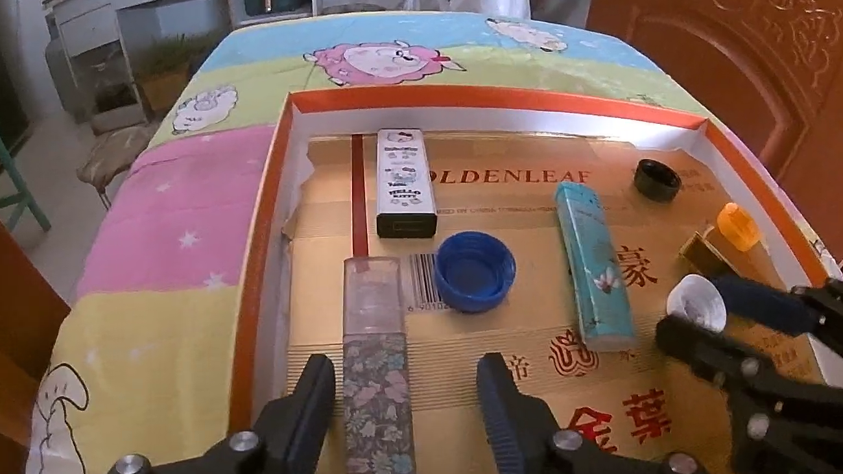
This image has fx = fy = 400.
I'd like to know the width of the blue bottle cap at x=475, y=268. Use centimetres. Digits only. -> 3.0
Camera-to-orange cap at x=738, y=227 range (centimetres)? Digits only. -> 17.6
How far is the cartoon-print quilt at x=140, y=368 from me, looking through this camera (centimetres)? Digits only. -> 12.6
